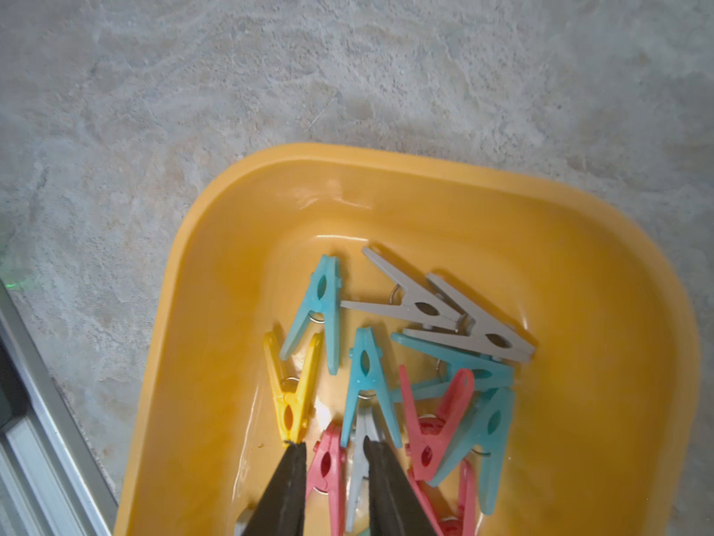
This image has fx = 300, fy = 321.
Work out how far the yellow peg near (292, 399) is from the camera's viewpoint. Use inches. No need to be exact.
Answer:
Maybe 6 inches.
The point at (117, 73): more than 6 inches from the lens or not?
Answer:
Yes
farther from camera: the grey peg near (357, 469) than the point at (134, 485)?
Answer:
Yes
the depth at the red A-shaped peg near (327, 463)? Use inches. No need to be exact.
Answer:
The red A-shaped peg near (327, 463) sits about 6 inches away.
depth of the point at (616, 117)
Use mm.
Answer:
I'd estimate 154 millimeters.
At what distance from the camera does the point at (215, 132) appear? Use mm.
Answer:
181 millimeters from the camera.
